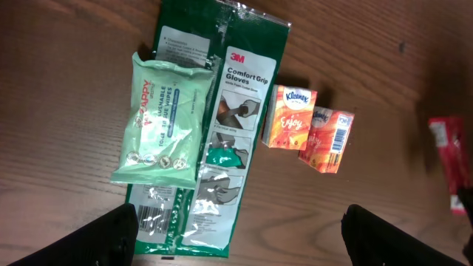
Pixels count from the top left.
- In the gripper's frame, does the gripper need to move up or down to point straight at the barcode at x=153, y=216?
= down
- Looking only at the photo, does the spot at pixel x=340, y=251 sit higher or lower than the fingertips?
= lower
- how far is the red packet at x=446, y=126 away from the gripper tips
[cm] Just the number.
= 37.0
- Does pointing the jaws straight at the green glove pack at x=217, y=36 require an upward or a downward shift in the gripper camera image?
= up
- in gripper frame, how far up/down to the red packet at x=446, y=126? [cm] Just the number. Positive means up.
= -6.3
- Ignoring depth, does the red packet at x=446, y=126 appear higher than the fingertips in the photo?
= yes
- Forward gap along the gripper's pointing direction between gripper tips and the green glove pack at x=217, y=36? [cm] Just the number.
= 20.2
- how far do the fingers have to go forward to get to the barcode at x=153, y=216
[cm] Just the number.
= 13.3
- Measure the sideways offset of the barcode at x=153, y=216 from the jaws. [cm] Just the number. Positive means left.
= 9.7
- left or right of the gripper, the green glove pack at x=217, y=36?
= left
